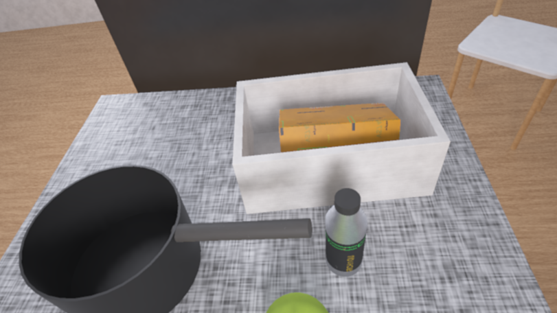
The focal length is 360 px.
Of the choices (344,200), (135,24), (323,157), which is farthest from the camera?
(135,24)

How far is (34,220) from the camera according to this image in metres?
0.475

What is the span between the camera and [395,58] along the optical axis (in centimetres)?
96.3

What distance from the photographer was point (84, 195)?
1.754 feet

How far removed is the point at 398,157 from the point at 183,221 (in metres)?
0.306

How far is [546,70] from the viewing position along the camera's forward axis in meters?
1.542

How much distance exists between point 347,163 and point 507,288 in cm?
26.1

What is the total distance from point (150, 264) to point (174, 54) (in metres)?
0.706

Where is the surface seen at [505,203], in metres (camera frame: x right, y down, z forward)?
(1.037, 0.214, 1.638)

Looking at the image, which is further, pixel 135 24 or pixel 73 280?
pixel 135 24

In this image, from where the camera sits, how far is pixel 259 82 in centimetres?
63.3

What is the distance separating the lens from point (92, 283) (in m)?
0.527

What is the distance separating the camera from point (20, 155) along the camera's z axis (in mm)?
2217

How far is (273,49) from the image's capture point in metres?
0.956

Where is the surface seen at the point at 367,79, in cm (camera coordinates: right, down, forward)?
(15.7, -13.6, 63.5)

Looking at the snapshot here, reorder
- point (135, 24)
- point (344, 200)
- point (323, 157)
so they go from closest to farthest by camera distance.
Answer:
point (344, 200) → point (323, 157) → point (135, 24)

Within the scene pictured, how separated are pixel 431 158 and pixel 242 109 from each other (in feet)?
0.975

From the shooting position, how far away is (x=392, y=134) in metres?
0.536

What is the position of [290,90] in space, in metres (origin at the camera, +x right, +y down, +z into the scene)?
(0.022, -0.117, 0.645)

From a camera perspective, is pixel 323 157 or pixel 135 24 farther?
pixel 135 24

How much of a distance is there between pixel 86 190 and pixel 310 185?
0.331m

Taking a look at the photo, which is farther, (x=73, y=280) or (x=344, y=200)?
(x=73, y=280)

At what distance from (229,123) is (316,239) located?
32.7 cm
